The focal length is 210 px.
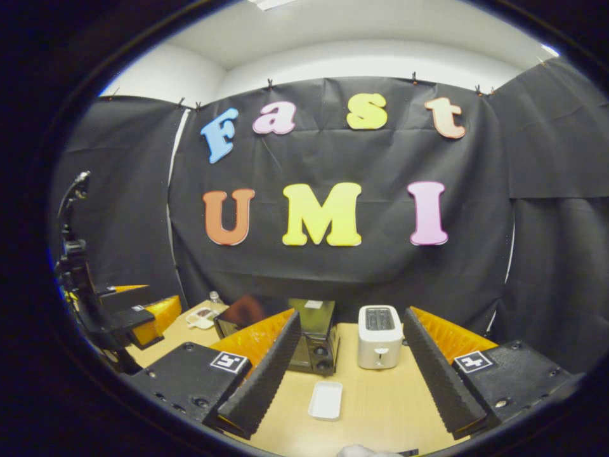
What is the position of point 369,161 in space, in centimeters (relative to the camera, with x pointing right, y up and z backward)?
(26.7, 32.9, -79.6)

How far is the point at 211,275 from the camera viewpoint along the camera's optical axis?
3.256ft

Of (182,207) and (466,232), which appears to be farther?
(182,207)

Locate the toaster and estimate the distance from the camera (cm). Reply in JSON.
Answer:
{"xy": [379, 345], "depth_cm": 42.9}

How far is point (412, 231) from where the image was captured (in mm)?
735

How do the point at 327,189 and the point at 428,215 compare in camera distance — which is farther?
the point at 327,189

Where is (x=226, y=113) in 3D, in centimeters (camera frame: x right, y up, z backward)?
(-50.5, 75.4, -95.1)

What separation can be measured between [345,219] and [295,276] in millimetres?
364

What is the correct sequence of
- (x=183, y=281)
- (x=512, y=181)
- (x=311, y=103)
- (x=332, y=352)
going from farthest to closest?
(x=183, y=281) > (x=311, y=103) > (x=512, y=181) > (x=332, y=352)

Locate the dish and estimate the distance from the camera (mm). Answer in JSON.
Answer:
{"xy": [200, 317], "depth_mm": 770}

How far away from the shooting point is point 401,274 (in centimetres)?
75.2

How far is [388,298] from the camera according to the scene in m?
0.77

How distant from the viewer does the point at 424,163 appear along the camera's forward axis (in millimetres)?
716

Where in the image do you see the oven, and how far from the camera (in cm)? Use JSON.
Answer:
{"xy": [314, 339], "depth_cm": 43.0}

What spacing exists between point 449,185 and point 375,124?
45.3cm

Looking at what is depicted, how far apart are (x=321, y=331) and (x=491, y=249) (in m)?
0.83

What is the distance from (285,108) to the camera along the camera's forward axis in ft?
2.89

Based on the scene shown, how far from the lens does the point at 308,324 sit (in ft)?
1.59

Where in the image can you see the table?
(381, 407)

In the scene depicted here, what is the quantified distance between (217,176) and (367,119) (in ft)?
2.65

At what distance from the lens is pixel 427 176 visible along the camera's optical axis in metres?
0.71

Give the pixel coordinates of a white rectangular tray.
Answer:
(325, 400)
